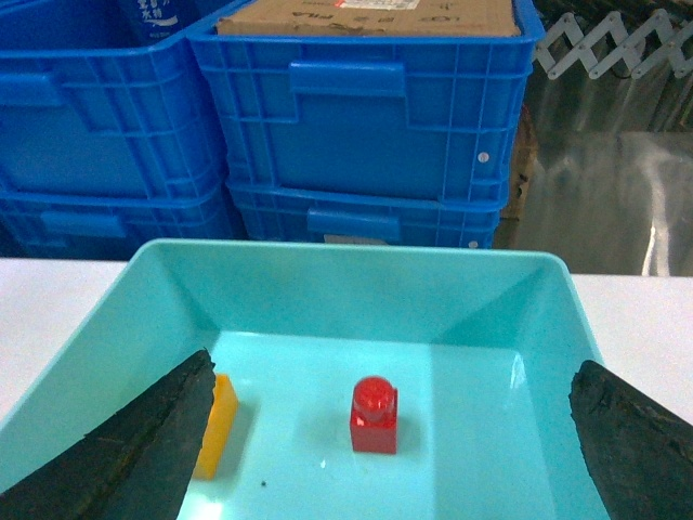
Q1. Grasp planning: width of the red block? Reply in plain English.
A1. 3.0cm or so.

